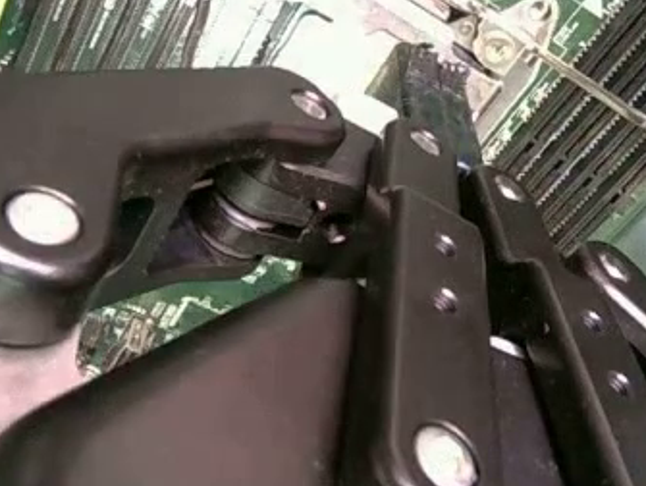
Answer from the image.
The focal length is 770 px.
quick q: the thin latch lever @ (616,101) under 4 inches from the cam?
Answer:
Nope
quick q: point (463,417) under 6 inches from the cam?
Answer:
Yep
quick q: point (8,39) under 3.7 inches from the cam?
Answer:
Nope
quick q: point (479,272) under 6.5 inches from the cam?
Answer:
Yep
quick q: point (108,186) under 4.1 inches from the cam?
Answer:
Yep
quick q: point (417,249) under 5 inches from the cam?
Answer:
Yep
